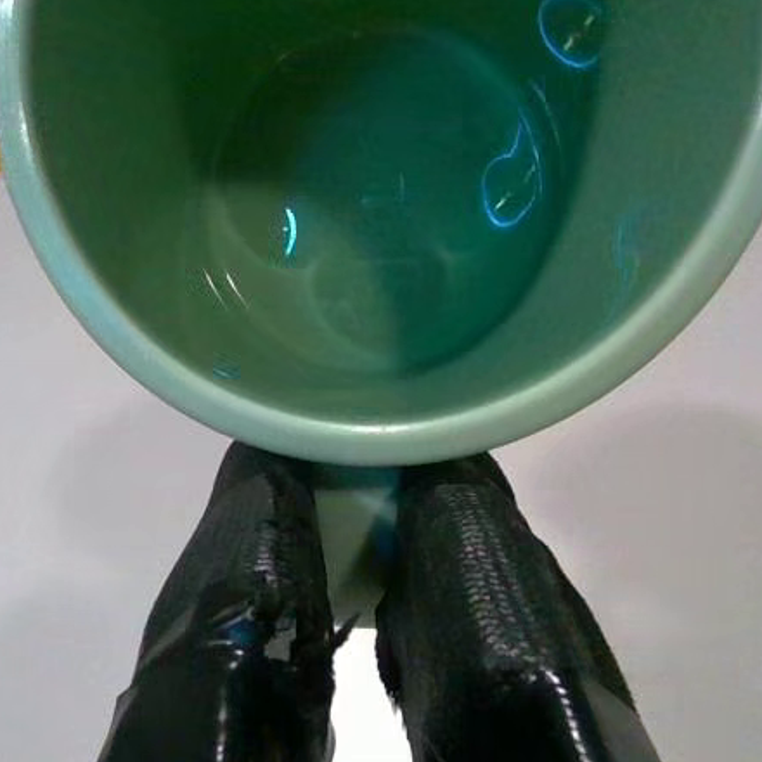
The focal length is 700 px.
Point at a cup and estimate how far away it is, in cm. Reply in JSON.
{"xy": [374, 226], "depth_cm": 13.2}
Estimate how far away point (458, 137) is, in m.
0.126
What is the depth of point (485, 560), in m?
0.065
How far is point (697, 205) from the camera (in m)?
0.069
